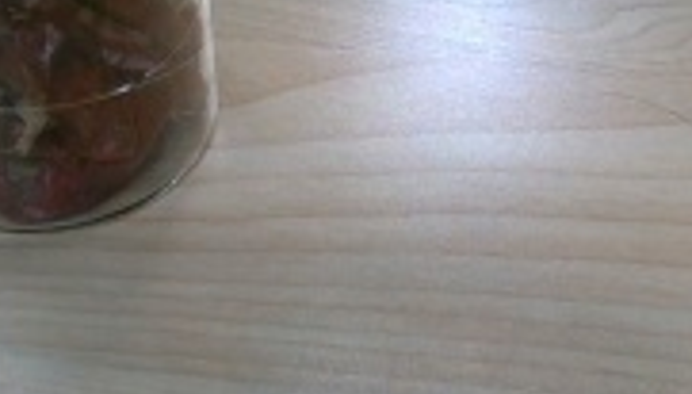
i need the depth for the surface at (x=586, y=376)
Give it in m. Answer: Around 0.133 metres.
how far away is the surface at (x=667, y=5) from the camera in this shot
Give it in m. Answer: Around 0.202 metres.
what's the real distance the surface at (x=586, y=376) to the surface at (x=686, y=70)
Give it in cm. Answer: Around 8.4 centimetres.
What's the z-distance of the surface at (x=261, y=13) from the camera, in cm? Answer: Around 19.6 centimetres.
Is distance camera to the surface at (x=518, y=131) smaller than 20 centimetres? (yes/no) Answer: Yes.
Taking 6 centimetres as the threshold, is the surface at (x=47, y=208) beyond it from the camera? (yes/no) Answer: Yes.
